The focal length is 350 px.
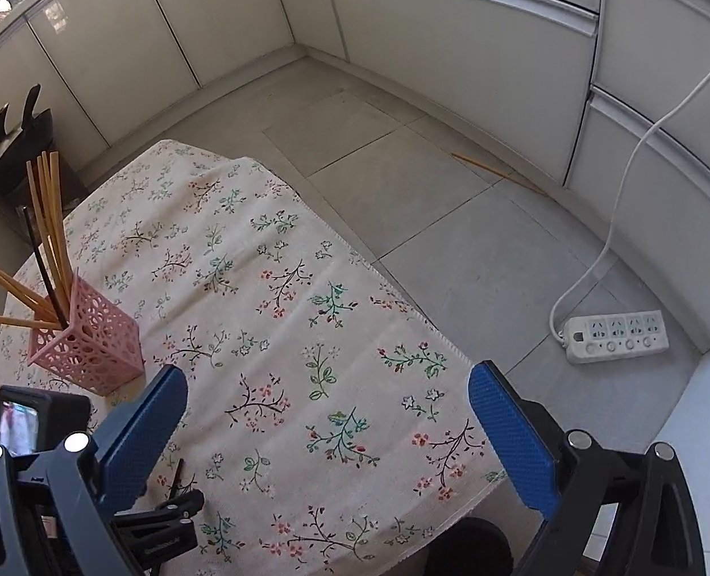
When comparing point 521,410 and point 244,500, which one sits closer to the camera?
point 521,410

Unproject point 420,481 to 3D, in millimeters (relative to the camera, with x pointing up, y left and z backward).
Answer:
(-133, -47, -212)

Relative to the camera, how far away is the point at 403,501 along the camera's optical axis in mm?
207

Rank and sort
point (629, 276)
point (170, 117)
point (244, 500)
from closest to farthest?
point (244, 500)
point (629, 276)
point (170, 117)

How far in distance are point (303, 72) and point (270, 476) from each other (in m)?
1.27

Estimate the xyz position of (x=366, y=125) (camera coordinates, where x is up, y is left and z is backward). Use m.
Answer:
(0.419, -0.036, -0.841)

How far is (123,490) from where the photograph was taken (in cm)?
6.0

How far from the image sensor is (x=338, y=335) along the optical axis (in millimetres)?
279

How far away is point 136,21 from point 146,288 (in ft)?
3.36

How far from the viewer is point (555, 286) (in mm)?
536

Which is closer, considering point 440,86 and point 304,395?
point 304,395

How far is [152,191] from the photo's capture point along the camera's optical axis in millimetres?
428

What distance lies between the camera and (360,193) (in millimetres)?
721

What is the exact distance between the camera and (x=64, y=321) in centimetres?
22.3

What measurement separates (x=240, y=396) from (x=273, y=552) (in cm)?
13.2

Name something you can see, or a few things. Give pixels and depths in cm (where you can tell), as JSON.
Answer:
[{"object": "loose wooden chopstick", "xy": [497, 172], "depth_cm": 68.6}, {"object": "power strip", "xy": [617, 336], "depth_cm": 44.2}, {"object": "black wok", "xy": [20, 145]}]

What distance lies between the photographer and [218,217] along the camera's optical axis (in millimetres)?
379

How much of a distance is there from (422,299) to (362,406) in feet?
1.15
